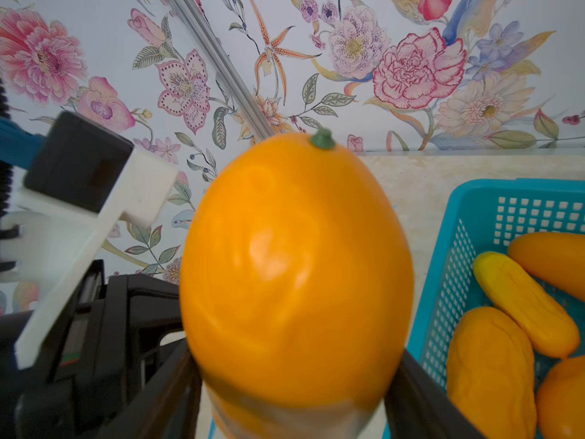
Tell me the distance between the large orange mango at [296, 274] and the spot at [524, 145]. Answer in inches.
That's roughly 22.4 in.
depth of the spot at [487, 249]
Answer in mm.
Looks like 344 mm.
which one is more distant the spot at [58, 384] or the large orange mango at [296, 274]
That would be the spot at [58, 384].
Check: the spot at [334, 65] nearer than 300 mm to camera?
no
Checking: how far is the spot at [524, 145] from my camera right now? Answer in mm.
Close to 424 mm.
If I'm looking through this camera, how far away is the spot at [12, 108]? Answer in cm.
It's roughly 40.0 cm from the lens.
